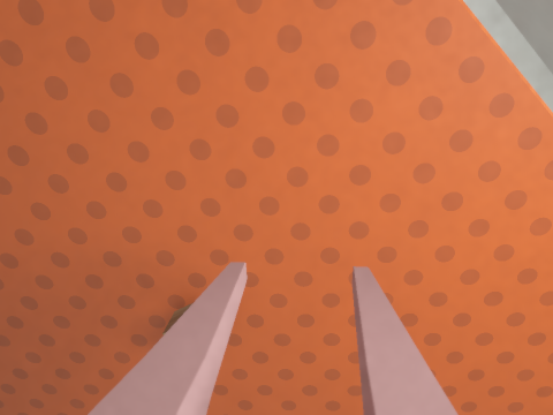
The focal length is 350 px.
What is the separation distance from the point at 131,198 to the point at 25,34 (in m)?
0.102

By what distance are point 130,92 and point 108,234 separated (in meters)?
0.099

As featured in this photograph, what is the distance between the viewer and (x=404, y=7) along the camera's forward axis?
17.1 cm

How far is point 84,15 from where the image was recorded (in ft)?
0.629

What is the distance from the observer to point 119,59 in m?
0.199

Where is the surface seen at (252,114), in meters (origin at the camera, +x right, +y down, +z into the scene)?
(-0.013, -0.053, 0.203)

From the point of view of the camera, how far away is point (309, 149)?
0.207 m

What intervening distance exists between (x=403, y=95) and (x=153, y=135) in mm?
146

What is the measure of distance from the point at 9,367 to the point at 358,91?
1.183 feet

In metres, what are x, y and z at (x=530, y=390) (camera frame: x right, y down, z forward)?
(0.206, 0.148, 0.270)

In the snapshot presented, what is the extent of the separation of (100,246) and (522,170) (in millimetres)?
277

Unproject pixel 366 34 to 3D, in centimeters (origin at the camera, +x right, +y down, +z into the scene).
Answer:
(4.7, -8.9, 17.8)

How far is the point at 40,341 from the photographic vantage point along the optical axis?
302 mm

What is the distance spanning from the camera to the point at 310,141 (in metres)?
0.205

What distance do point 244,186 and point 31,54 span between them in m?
0.135

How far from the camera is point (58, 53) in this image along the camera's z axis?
0.663 feet

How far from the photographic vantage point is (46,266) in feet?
0.878

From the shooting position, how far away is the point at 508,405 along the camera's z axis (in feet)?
0.917
